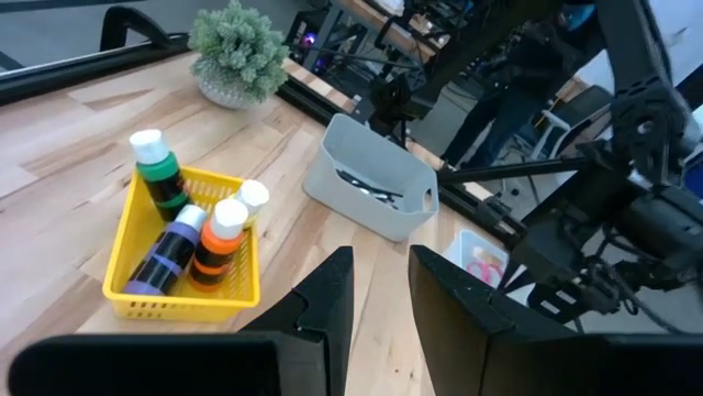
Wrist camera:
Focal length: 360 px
- If the camera wanted to lean toward the purple bottle at pixel (159,270), which way would it lean, right or left?
1) left 2) right
- 1
- Scanning sideways across the image, starting from which edge, right or left, would the green bottle at pixel (157,163) turn up sooner?
1) left 2) right
- 1
